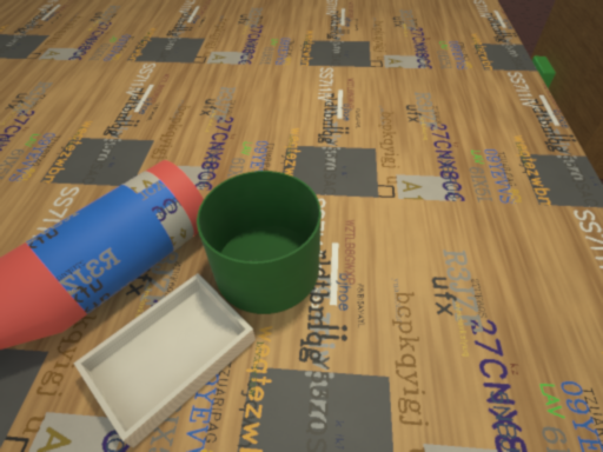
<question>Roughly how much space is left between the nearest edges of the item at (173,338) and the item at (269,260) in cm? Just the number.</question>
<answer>0.4</answer>
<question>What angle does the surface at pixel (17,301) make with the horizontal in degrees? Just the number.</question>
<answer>46</answer>
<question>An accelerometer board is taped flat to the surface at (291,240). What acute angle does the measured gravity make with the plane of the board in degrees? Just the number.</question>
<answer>90</answer>
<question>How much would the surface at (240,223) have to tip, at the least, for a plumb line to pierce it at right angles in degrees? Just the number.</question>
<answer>90</answer>
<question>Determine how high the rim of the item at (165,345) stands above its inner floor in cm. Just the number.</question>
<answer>1.2</answer>
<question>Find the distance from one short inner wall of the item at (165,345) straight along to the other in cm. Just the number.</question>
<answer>7.7</answer>
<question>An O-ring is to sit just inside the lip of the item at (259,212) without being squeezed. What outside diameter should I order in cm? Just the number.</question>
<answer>7.0</answer>
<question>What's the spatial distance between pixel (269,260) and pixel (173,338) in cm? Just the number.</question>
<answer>8.3</answer>
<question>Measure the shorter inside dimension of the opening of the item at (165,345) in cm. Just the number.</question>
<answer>4.9</answer>
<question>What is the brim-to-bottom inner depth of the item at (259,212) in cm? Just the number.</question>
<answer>5.3</answer>
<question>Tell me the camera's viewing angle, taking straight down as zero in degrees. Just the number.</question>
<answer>40</answer>
